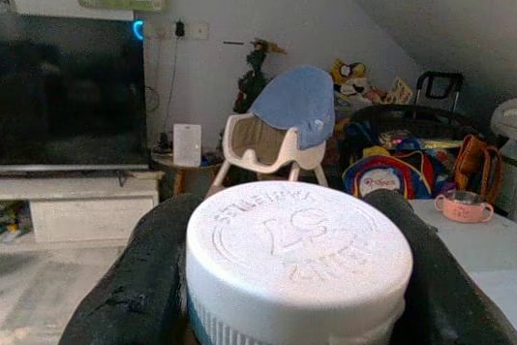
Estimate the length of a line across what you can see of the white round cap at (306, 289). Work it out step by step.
Physical size: about 3.4 cm
Opposite edges: (186, 265), (402, 309)
Apparent size = sqrt((402 - 186)^2 + (309 - 265)^2) = 220 px
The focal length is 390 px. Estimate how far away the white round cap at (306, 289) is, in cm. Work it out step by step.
Distance = focal length * physical size / apparent size = 390 * 3.4 / 220 = 6.0 cm
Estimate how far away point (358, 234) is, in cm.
6.6
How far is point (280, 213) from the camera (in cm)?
7.0
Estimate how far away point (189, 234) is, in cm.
6.5
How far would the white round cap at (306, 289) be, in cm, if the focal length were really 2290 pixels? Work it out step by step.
Distance = focal length * physical size / apparent size = 2290 * 3.4 / 220 = 35.4 cm
